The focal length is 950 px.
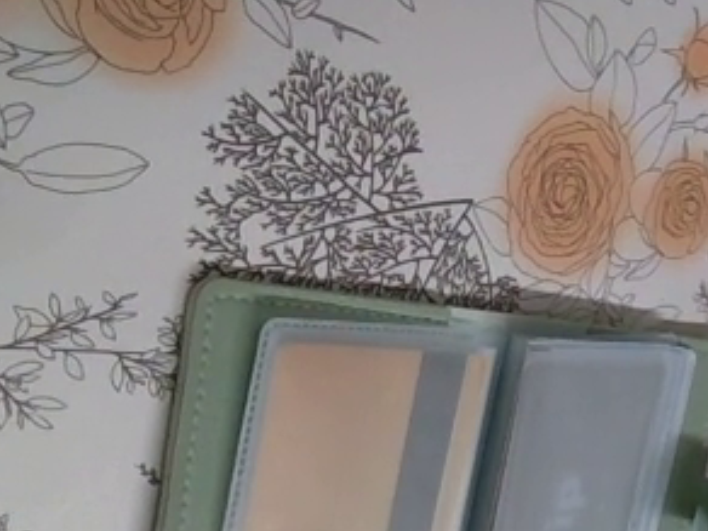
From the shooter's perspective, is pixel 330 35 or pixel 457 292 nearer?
pixel 330 35

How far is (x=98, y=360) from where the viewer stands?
170 millimetres

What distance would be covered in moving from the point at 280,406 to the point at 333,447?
0.69 inches

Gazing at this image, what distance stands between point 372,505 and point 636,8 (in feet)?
0.426

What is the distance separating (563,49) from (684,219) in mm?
63

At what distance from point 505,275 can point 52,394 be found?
0.101 meters

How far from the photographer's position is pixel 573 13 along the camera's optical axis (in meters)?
0.211

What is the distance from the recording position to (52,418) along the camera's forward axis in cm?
16.8

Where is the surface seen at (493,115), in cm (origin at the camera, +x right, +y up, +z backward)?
(3.0, 3.2, -20.5)

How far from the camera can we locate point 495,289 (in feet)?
0.705

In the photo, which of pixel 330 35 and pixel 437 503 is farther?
pixel 437 503

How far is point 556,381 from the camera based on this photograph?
8.28 inches

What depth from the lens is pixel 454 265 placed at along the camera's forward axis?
20.7 centimetres

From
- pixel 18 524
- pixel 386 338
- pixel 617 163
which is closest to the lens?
pixel 18 524

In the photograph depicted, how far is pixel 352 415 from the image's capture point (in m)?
0.195

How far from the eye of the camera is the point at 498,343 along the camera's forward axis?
0.212 m

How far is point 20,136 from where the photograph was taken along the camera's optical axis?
0.158 metres

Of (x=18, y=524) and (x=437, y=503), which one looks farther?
(x=437, y=503)

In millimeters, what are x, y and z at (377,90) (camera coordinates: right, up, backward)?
(5, 34, -189)

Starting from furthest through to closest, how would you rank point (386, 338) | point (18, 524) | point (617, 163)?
point (617, 163)
point (386, 338)
point (18, 524)

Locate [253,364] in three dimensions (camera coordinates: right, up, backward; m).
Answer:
(-0.019, -0.019, -0.183)
